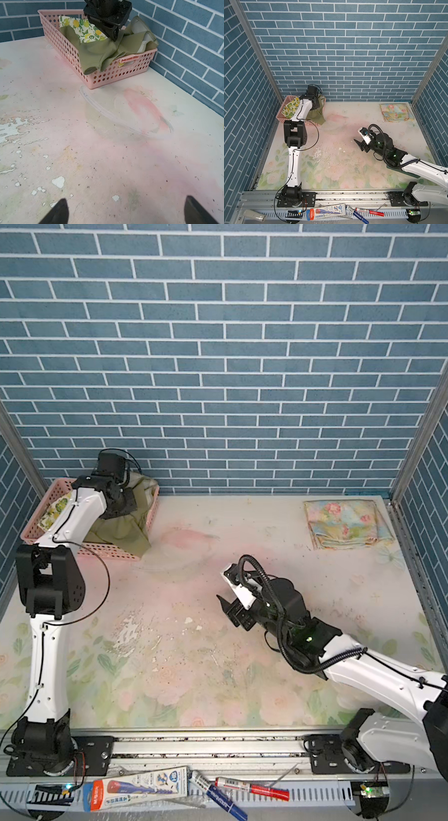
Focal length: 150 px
Work out how far left or right the pink basket located at (114, 77) is from the claw. Answer in m.

0.022 meters left or so.

What advance is still needed to bring the fingertips level with the pink basket located at (114, 77)? Answer in m.

The pink basket located at (114, 77) is 0.406 meters ahead.

